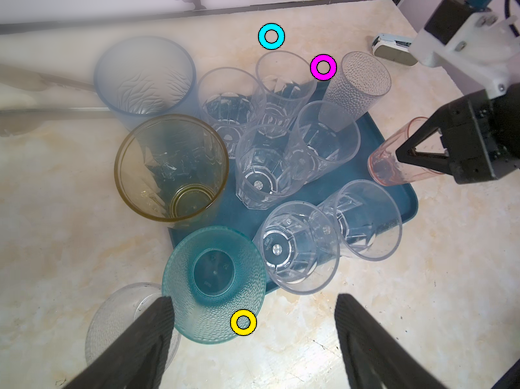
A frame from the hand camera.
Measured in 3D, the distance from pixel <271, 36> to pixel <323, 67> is 12.2 cm.
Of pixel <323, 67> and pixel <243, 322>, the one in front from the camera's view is pixel <243, 322>.
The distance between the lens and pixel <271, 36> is 43.2 cm.
